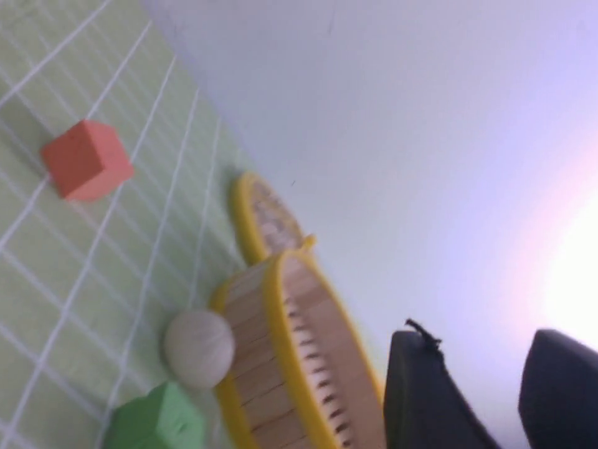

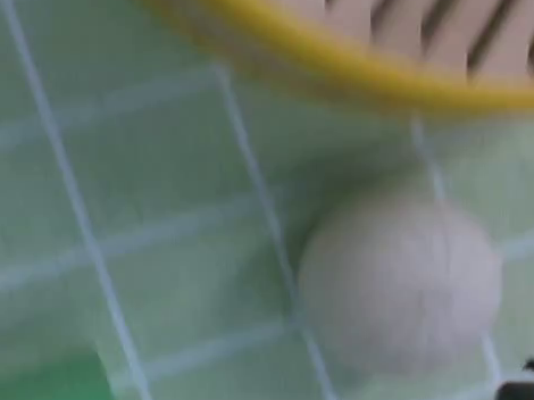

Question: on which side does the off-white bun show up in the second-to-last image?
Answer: left

